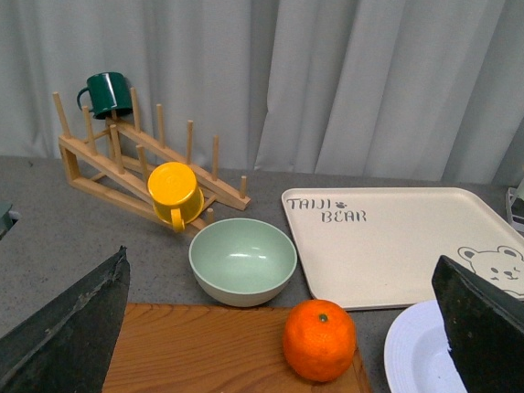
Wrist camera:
What's the minimum gripper opening that fits around the orange (m)? Return JSON. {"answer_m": 0.072}
camera to the orange distance pls
Answer in m. Return JSON. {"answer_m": 0.341}
